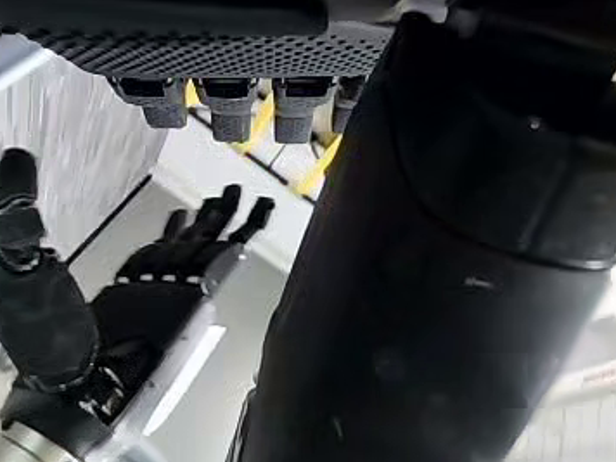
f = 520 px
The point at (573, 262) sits 5.6 centimeters from the camera.
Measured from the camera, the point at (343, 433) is 6.9 centimeters away.
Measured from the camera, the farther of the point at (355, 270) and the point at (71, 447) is the point at (71, 447).
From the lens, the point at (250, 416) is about 8.3 centimeters away.
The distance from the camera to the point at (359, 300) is 6.2 centimeters.
